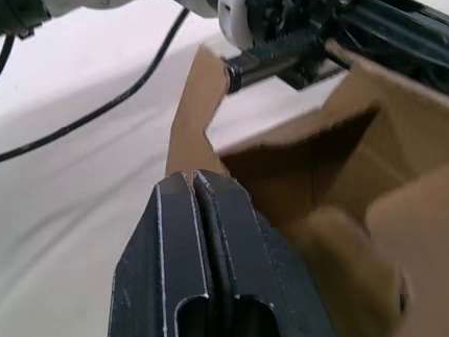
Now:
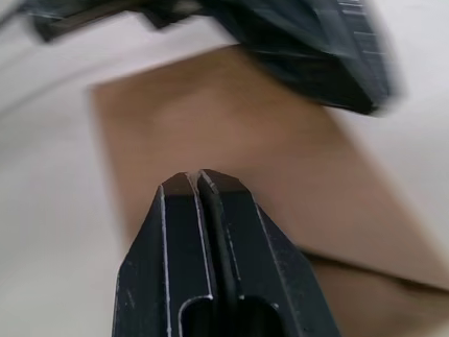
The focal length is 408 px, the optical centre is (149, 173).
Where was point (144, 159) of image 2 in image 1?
hidden
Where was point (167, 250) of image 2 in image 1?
on the gripper
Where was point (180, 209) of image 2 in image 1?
on the gripper
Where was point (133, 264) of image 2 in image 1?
on the gripper
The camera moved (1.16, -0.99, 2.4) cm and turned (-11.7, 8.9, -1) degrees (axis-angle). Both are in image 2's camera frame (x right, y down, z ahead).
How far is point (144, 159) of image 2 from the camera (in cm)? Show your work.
Same point in image 1: hidden, so can't triangulate
Depth ≈ 11.8 cm
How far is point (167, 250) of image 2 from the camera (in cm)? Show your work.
Same point in image 1: it moves with the camera, so can't triangulate
Depth ≈ 6.7 cm
